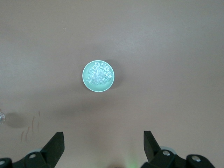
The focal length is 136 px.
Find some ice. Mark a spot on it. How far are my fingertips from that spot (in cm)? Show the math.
Where the fingertips would meet: at (103, 133), depth ≈ 16.4 cm
Ice: at (98, 74), depth ≈ 59.1 cm
Ahead = object depth - fingertip depth = 59.1 - 16.4 = 42.7 cm
Right of the fingertips ≈ -5.0 cm
Down from the fingertips ≈ -10.4 cm
Straight-line distance = √(ahead² + right² + down²) = √(42.7² + (-5.0)² + (-10.4)²) = 44.2 cm
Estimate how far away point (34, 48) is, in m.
0.600
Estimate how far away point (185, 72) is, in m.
0.606
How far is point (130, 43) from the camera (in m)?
0.588
